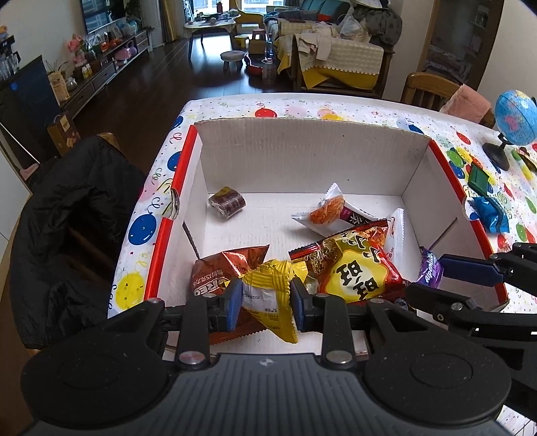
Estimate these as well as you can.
[request] Facing the same way as the lens, would the red-and-yellow packet located at (355,268) be off to your right or left?
a. left
b. right
[reply] b
[request] A shout from the camera bounces off each object. Which of the brown round snack or the yellow packet located at (268,288) sends its echo back quicker?
a. the brown round snack
b. the yellow packet
[reply] b
[request] Rotating the picture 90 degrees counterclockwise, which would sit farther right, the brown Oreo packet located at (214,272) or the brown round snack?
a. the brown round snack
b. the brown Oreo packet
[reply] b
[request] If you ran a tape measure from the lens to each object, which of the brown round snack or the yellow packet located at (268,288) would give the smaller reading?
a. the yellow packet
b. the brown round snack
[reply] a
[request] Assuming the lens faces south, is the yellow packet located at (268,288) east or west of the red-and-yellow packet located at (355,268)?
a. west
b. east
[reply] b
